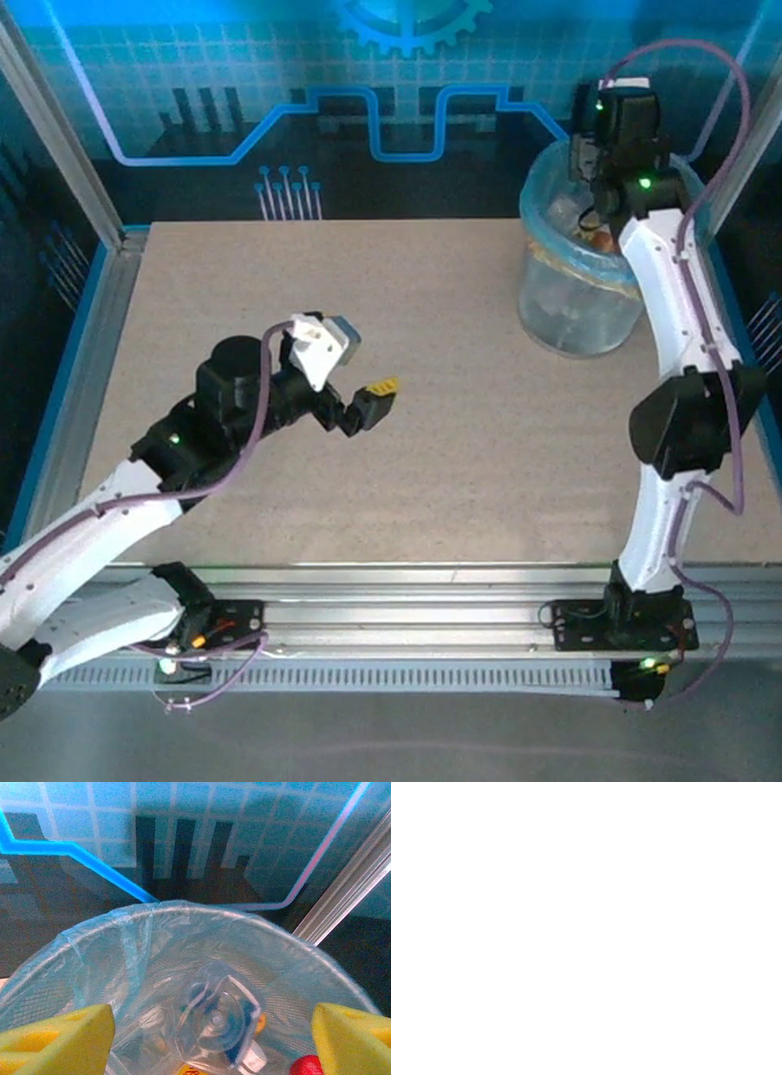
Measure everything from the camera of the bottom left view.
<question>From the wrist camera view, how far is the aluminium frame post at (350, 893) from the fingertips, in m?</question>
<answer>About 0.376 metres from the aluminium frame post at (350, 893).</answer>
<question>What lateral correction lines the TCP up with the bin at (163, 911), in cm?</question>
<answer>Looks like 3.7 centimetres to the left.</answer>
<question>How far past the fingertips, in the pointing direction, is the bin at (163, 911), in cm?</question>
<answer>About 11.2 centimetres along the axis.</answer>
